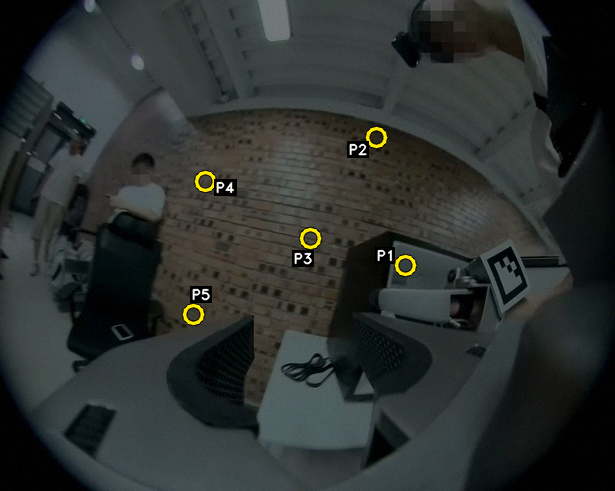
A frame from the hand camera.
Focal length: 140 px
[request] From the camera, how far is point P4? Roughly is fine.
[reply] approximately 962 millimeters
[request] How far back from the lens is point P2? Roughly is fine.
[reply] approximately 1022 millimeters
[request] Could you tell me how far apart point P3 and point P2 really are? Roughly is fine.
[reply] approximately 1073 millimeters
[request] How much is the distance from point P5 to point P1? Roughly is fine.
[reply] approximately 1226 millimeters
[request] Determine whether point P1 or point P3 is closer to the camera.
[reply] point P1
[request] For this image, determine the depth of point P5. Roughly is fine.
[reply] approximately 760 millimeters
